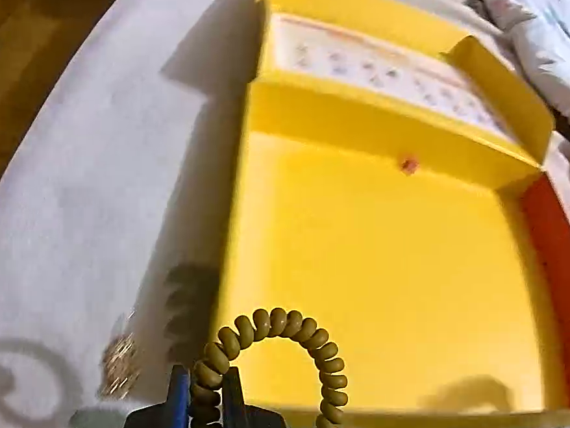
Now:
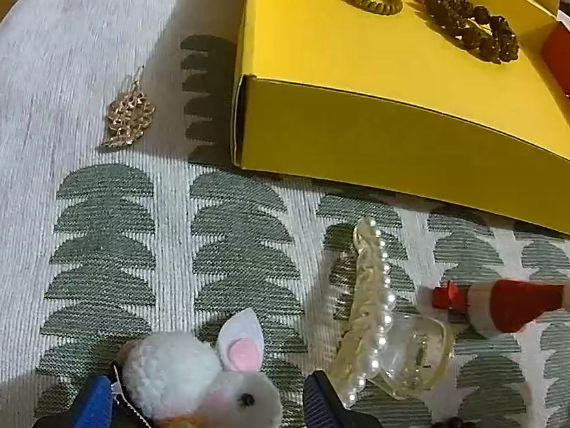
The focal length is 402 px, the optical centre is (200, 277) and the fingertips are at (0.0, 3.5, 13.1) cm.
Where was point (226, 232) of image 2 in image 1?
out of view
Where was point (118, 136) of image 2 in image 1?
[114, 384]
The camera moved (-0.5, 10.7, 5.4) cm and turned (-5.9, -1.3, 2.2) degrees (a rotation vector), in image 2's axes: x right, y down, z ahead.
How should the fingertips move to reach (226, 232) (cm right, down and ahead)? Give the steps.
Match in image 1: out of view, so can't triangulate
Depth ≈ 17.1 cm
Right of the camera = (x − centre x) × depth ÷ focal length = (226 − 200) × 17.1 ÷ 402 = 1.1 cm
Down from the camera = (y − centre y) × depth ÷ focal length = (232 − 277) × 17.1 ÷ 402 = -1.9 cm
From the fingertips = (right, down, depth) − fingertips = (1.1, -1.9, 17.1) − (0.0, 3.5, 13.1) = (1.1, -5.4, 4.0) cm
Between the fingers? no
